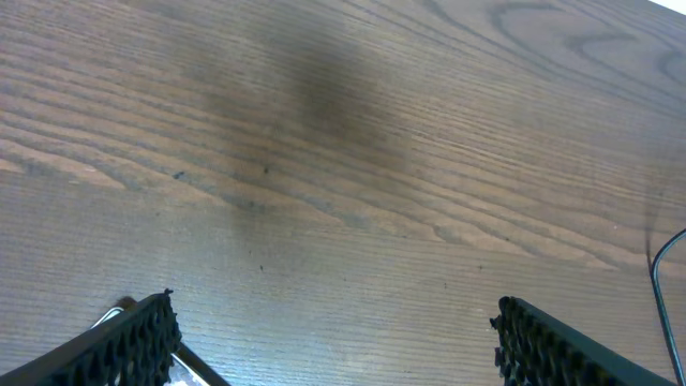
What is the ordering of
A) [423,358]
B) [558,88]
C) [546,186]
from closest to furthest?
[423,358] → [546,186] → [558,88]

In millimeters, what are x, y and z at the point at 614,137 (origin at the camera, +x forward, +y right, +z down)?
(389, 304, -63)

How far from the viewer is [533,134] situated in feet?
1.169

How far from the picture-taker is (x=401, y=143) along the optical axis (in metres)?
0.312

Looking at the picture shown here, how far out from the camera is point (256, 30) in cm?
29.4

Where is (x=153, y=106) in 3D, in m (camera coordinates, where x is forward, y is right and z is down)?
(0.260, -0.144, -0.065)

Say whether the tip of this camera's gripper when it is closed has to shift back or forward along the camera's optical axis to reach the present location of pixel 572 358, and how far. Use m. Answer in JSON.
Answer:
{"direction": "back", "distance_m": 0.026}

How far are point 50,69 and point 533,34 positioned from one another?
45.2 cm

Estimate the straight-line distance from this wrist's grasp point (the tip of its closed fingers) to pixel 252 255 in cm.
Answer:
17.8

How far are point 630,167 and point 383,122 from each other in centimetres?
29.9

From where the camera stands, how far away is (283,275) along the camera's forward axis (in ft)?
0.860

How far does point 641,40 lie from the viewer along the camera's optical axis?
0.438 m

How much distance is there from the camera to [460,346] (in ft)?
0.951

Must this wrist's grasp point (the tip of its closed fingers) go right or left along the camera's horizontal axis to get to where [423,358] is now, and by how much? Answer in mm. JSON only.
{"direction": "right", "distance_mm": 64}

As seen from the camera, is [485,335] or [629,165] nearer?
[485,335]

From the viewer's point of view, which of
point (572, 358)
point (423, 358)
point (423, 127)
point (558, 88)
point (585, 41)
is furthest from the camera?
point (585, 41)

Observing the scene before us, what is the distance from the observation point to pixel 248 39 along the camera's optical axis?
29.1 centimetres

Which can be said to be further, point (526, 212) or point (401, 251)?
point (526, 212)

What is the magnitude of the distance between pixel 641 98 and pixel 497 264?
30.0cm

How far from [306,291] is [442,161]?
0.167 m

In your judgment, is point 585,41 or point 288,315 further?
point 585,41

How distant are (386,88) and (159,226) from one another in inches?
8.65

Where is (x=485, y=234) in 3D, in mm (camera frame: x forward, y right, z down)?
(317, 127, 37)

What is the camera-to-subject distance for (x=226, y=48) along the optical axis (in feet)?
0.932

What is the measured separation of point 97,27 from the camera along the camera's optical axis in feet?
0.851

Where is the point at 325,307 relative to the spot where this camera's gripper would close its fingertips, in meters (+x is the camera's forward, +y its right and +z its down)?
(0.171, -0.015, 0.053)

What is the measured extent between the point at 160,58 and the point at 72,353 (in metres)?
0.262
